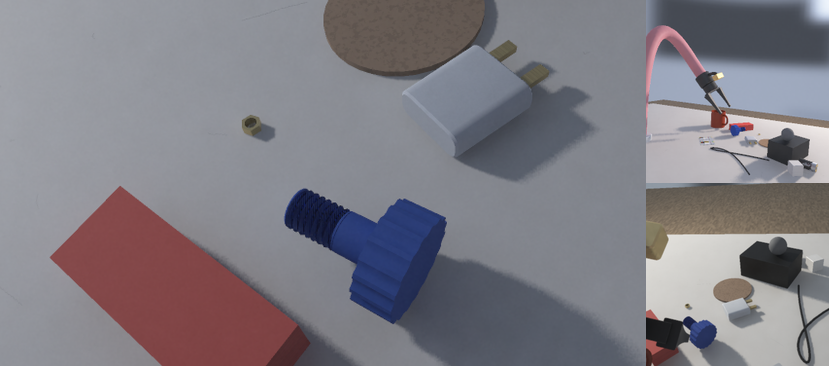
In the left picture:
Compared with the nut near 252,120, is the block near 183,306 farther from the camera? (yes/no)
No.
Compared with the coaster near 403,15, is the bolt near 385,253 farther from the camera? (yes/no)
No.
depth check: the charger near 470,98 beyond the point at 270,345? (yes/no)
Yes.
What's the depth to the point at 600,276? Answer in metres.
0.242 metres.
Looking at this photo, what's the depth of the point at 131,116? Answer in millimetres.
329 millimetres.
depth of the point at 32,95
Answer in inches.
13.8 inches.
